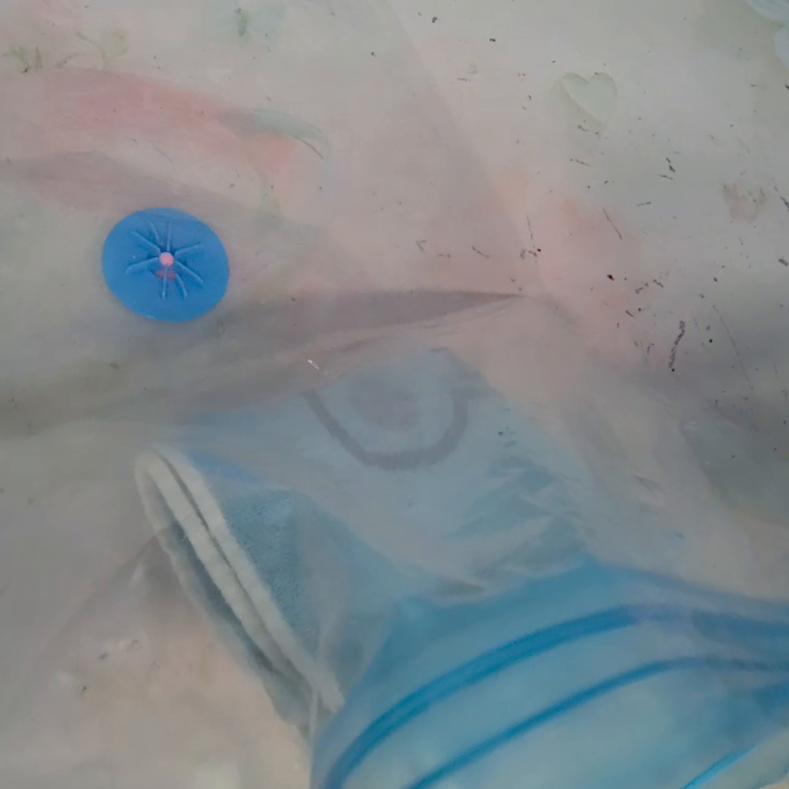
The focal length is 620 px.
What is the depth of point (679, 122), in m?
0.352
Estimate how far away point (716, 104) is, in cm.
36.2
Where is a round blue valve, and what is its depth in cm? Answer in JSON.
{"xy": [165, 262], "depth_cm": 27.2}
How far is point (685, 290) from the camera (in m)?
0.319
